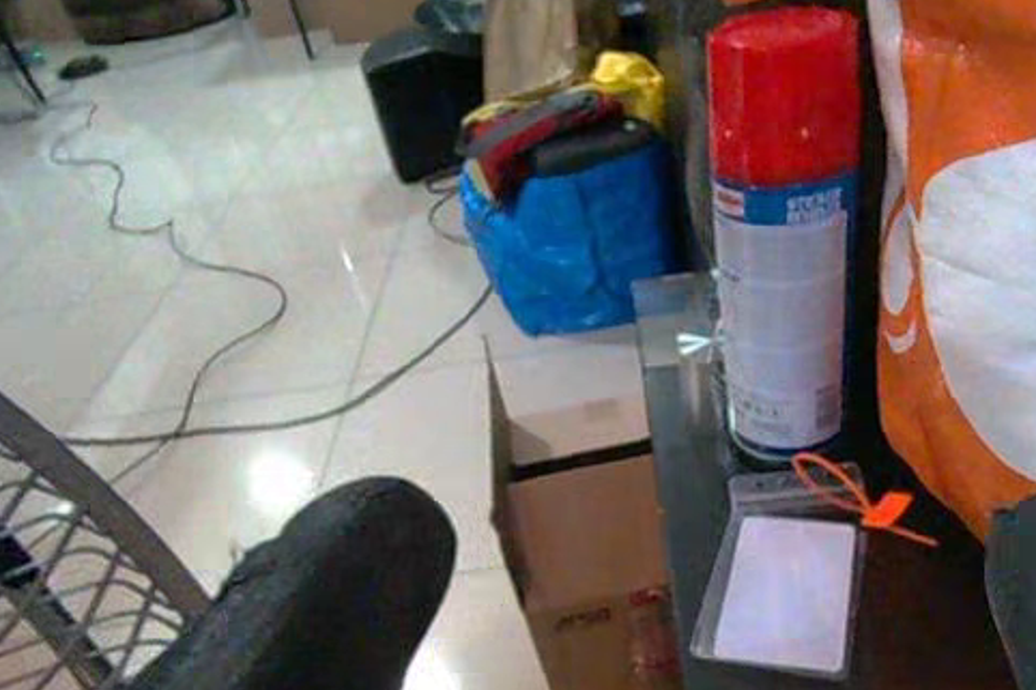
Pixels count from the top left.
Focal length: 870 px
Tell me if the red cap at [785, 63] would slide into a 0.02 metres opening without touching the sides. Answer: no
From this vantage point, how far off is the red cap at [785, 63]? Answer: 31.6 centimetres
